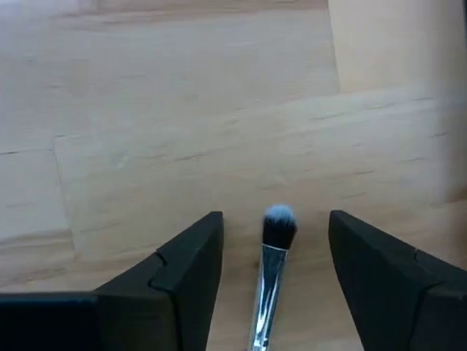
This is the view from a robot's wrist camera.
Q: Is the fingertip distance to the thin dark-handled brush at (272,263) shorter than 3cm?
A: yes
